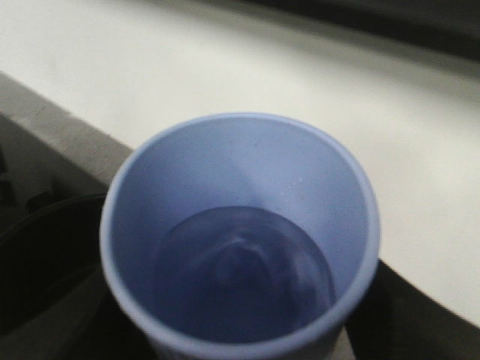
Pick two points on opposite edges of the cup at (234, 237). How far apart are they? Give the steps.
Actual size ~ 6.8 cm
Edge pixels: (100, 237), (379, 237)
Apparent size = 379 - 100 = 279 px
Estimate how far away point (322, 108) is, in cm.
41.9
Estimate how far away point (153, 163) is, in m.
0.12
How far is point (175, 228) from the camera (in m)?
0.14
